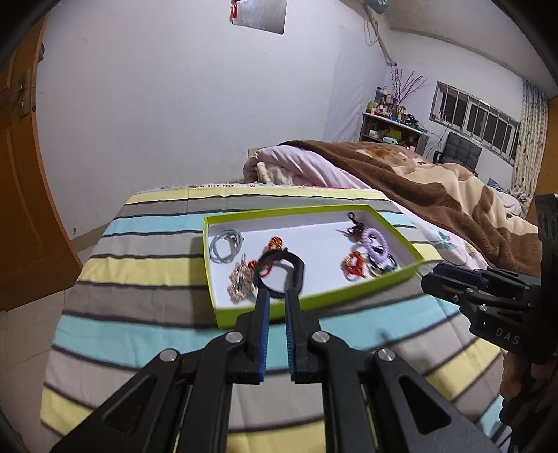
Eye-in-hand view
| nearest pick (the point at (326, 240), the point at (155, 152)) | The point at (326, 240) |
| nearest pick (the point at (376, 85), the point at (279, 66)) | The point at (279, 66) |
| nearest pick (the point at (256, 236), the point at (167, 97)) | The point at (256, 236) |
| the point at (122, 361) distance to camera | 5 inches |
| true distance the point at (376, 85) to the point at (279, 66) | 60 inches |
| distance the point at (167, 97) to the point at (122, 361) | 47 inches |
